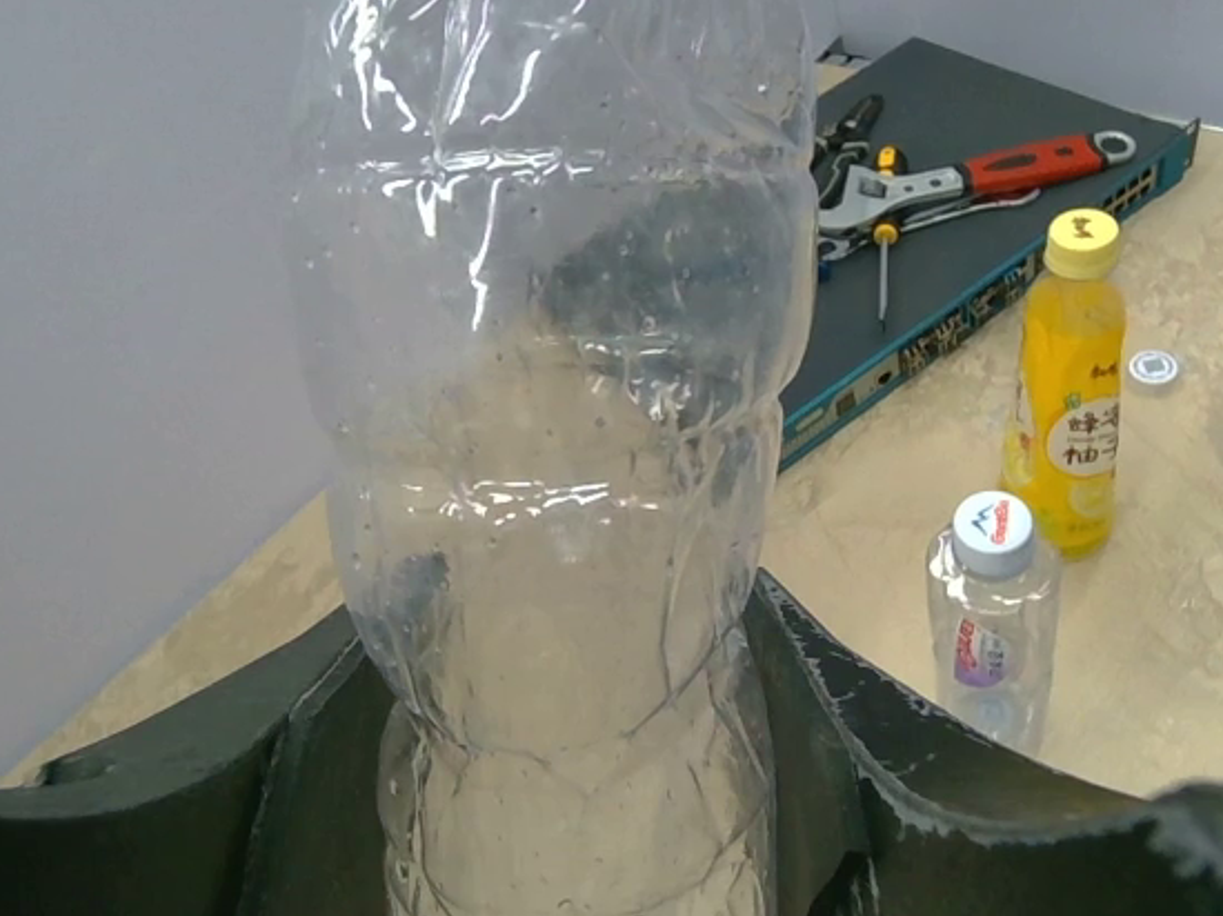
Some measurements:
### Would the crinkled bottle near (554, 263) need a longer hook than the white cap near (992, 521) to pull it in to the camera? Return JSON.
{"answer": "no"}

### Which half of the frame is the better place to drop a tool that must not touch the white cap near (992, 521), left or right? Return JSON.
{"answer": "left"}

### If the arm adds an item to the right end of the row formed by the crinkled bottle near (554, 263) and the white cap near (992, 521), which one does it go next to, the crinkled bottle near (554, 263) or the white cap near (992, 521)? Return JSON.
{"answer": "the white cap"}

